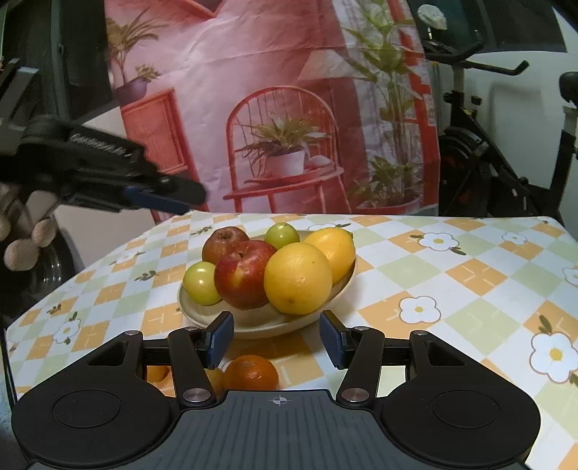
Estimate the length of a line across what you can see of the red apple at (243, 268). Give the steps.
Actual span ≈ 6.5 cm
Edges: (237, 308), (248, 240)
Apparent span = sqrt((248 - 237)^2 + (308 - 240)^2) = 69 px
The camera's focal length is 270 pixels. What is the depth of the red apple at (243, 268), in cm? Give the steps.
Depth = focal length * actual span / apparent span = 270 * 6.5 / 69 = 25.4 cm
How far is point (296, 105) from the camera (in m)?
0.852
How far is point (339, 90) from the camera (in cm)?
85.1
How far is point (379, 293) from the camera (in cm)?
24.9
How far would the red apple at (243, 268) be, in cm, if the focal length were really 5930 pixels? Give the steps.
Depth = focal length * actual span / apparent span = 5930 * 6.5 / 69 = 558.6 cm
